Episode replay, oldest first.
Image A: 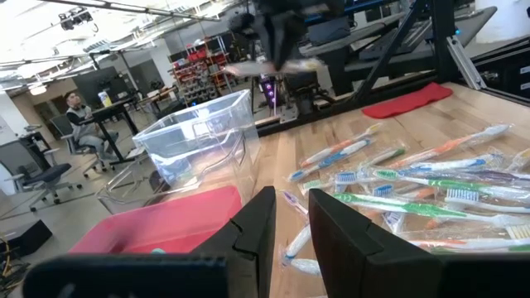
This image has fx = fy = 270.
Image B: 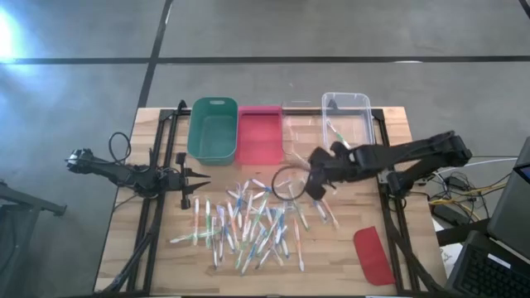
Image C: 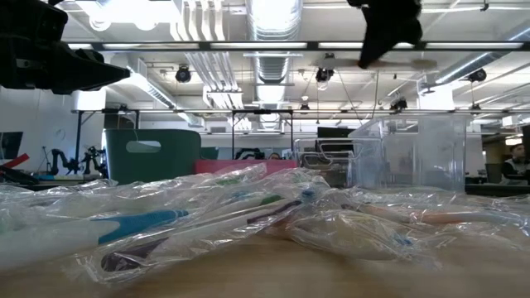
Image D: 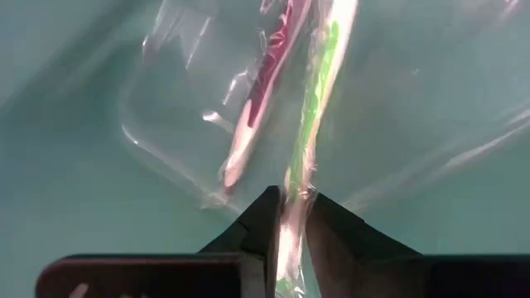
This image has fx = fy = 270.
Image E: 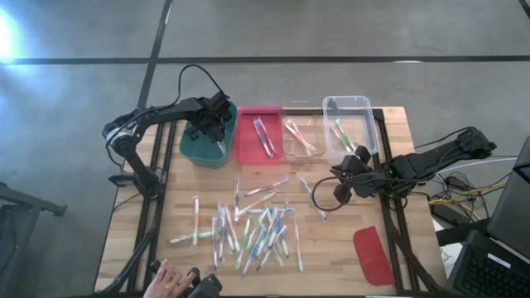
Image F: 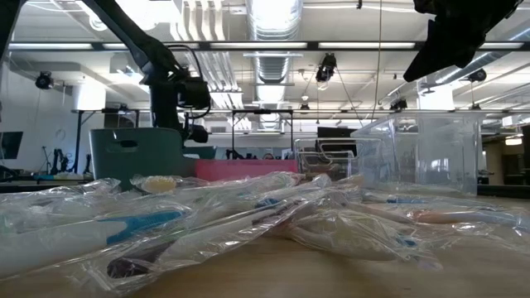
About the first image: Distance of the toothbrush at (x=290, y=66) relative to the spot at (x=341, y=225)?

~14.4 inches

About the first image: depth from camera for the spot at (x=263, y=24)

~14.9 inches

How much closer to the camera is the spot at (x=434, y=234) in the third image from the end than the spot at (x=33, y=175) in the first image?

130.1 inches

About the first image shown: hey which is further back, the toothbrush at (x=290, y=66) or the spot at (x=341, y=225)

the toothbrush at (x=290, y=66)

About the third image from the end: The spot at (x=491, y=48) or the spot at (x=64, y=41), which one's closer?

the spot at (x=491, y=48)

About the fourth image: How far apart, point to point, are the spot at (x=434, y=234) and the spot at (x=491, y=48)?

~4.6 inches

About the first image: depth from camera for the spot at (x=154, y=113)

~149.9 inches

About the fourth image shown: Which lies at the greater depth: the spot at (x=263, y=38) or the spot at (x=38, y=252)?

the spot at (x=38, y=252)

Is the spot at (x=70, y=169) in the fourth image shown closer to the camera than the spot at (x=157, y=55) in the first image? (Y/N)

Y

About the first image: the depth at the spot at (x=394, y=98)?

~24.8 inches

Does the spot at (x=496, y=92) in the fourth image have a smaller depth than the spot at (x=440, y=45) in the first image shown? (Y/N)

Y

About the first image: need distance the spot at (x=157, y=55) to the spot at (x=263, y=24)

~185.5 inches

